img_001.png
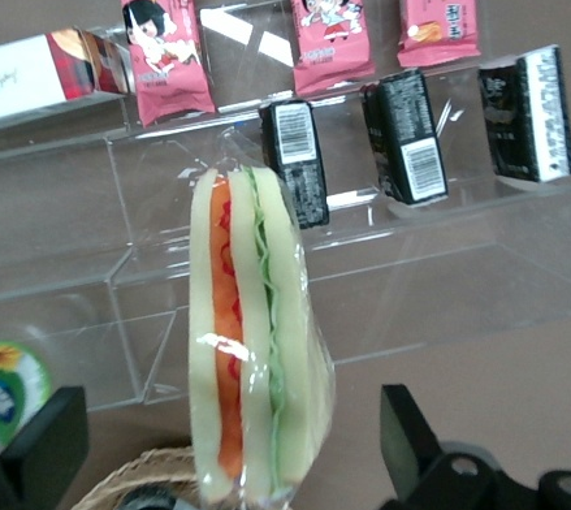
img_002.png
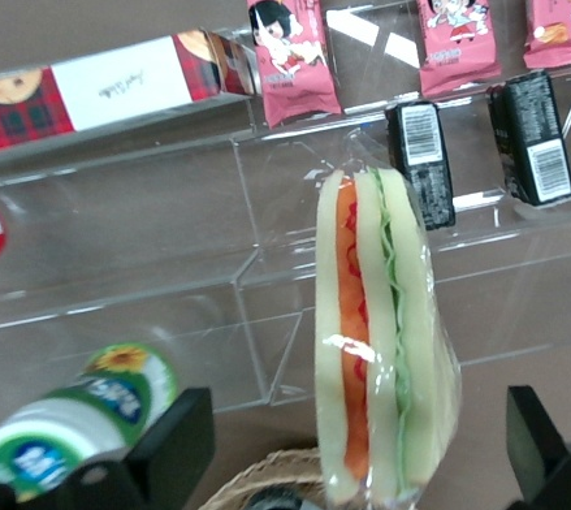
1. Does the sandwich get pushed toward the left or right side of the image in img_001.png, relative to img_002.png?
left
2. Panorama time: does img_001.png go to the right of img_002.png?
yes
